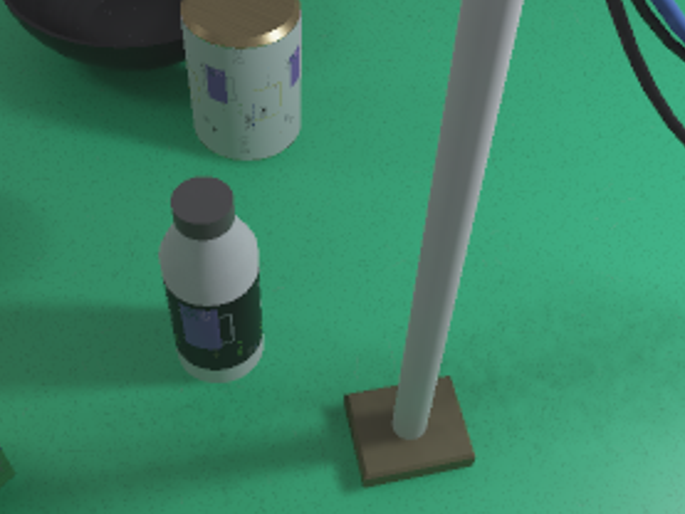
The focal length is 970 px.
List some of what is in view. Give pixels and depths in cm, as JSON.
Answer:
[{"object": "bottle", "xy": [211, 282], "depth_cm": 49.0}, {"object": "can", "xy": [243, 63], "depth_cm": 59.2}]

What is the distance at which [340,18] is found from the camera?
2.498 feet

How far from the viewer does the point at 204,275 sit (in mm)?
487

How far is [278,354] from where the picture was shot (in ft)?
1.905

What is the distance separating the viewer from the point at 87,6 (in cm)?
75.0

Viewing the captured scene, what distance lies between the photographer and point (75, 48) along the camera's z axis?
652 mm
